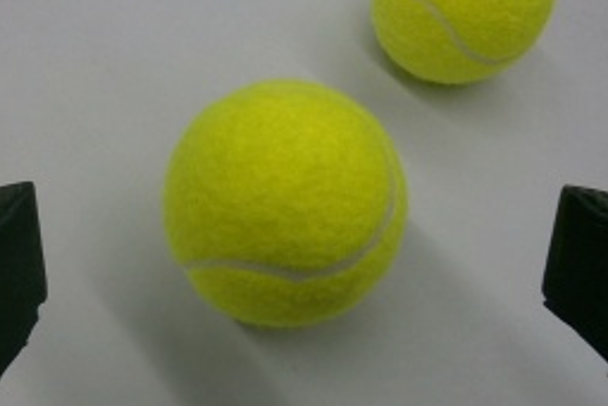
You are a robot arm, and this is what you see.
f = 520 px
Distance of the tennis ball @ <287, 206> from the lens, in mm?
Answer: 114 mm
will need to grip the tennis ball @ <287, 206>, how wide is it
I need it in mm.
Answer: 61 mm
